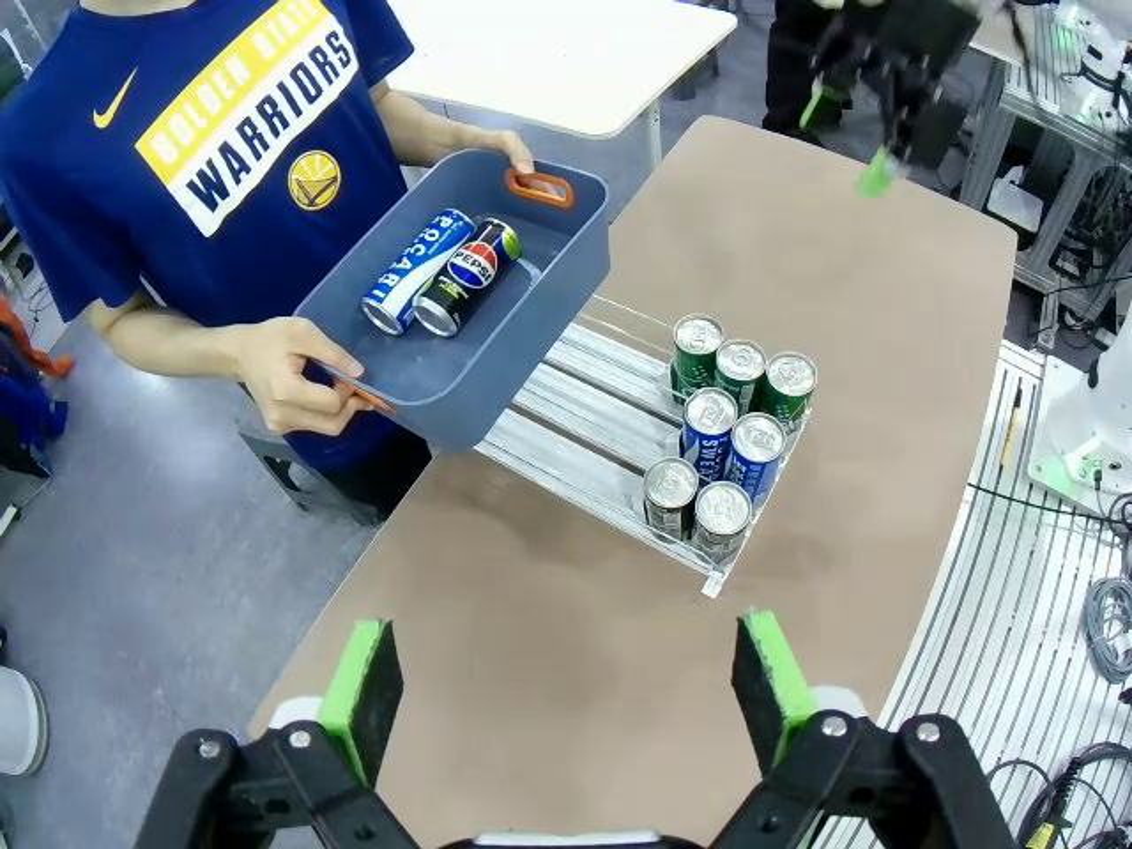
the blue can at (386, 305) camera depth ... 56.0 cm
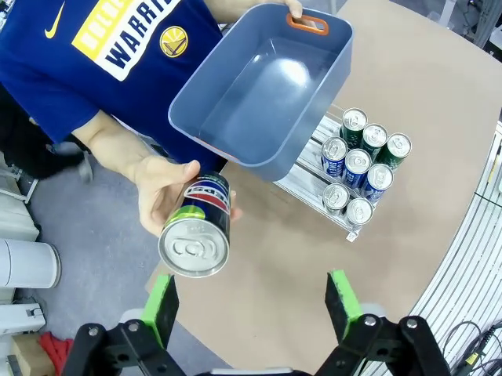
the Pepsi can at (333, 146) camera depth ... 53.7 cm
